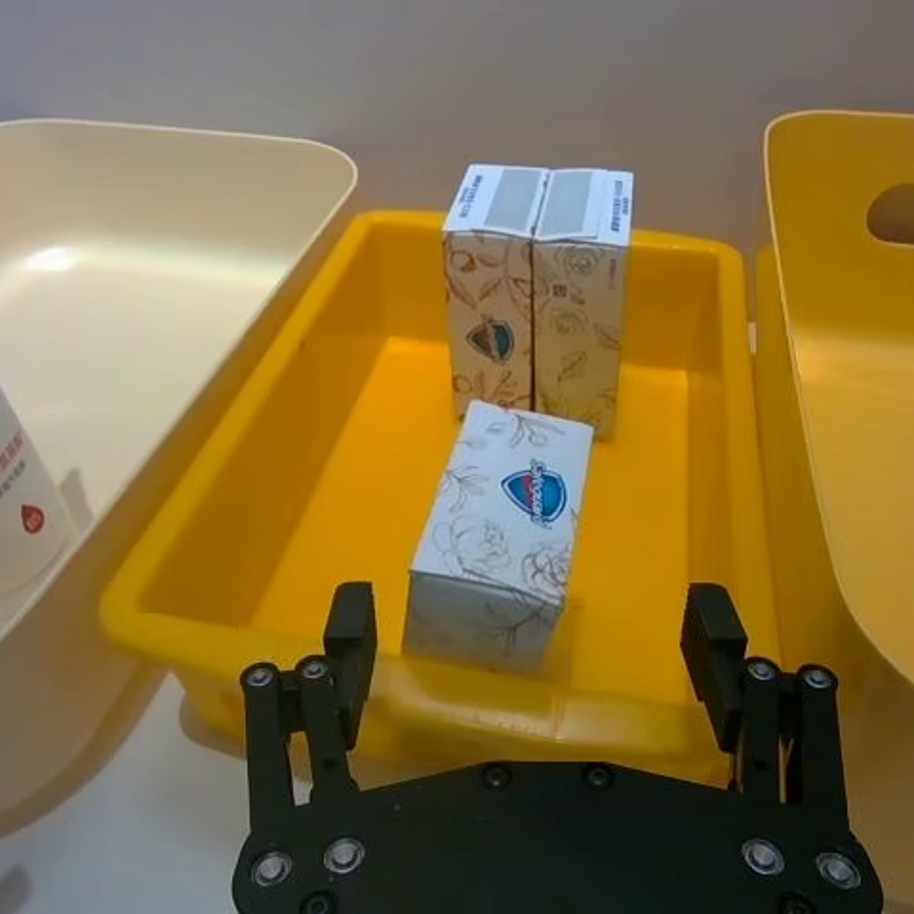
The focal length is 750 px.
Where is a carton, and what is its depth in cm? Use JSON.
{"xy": [492, 562], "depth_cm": 16.9}
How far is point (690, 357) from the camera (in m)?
0.36
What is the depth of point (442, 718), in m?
0.18
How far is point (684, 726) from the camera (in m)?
0.18
